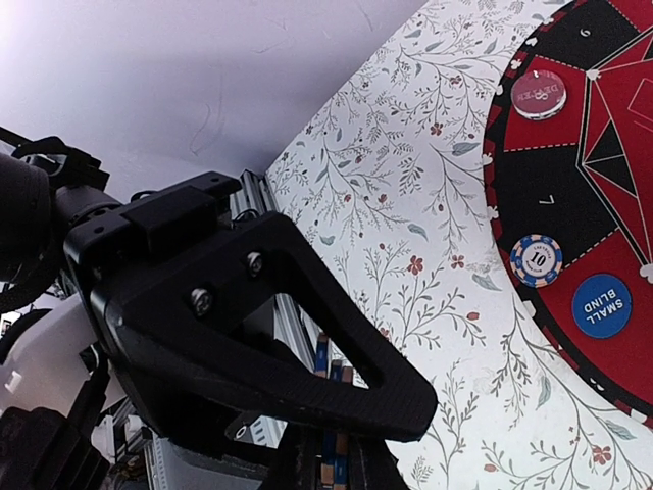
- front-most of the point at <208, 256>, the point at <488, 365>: the point at <208, 256>
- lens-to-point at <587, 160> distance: 0.241 metres
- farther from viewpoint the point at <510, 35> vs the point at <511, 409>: the point at <510, 35>
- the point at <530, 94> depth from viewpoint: 0.291 metres
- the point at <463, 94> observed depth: 0.363 metres
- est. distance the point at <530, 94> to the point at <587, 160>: 0.096 metres
